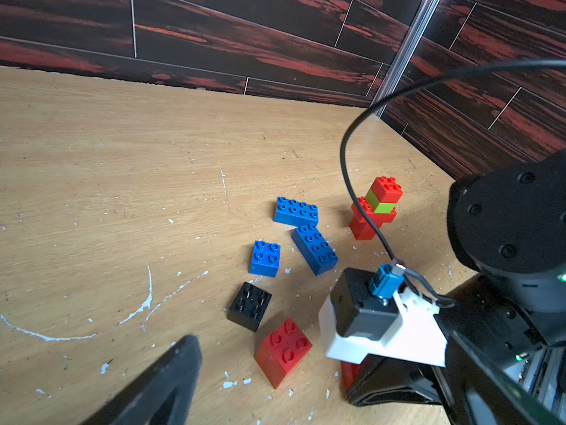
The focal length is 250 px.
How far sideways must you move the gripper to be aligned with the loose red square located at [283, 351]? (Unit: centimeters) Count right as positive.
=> -2.4
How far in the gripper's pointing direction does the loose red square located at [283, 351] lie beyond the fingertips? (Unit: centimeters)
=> 6.9
